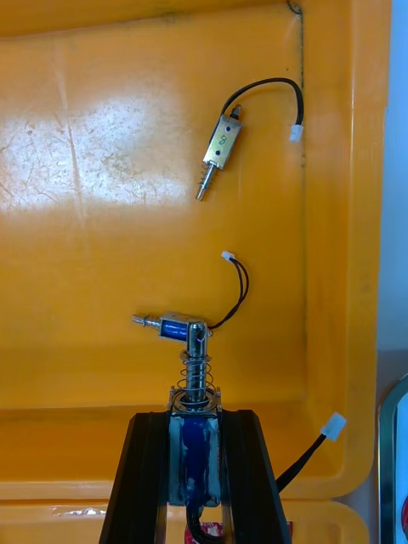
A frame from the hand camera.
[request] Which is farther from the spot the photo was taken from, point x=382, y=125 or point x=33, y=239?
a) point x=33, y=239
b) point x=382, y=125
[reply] a
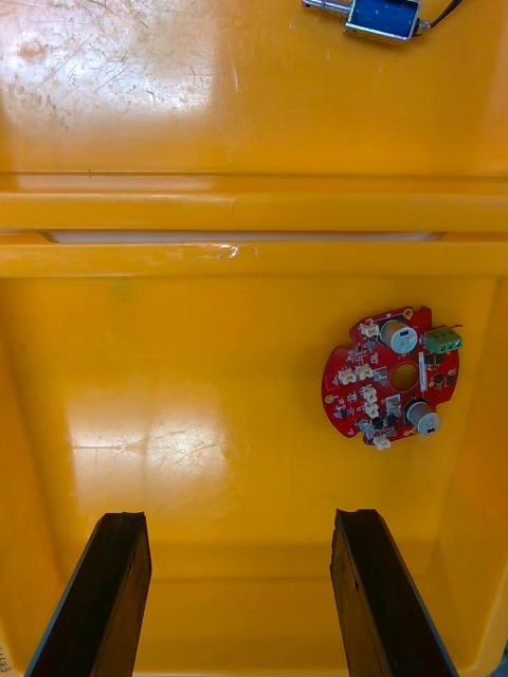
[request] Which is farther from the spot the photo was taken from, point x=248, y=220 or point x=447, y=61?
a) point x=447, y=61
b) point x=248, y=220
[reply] a
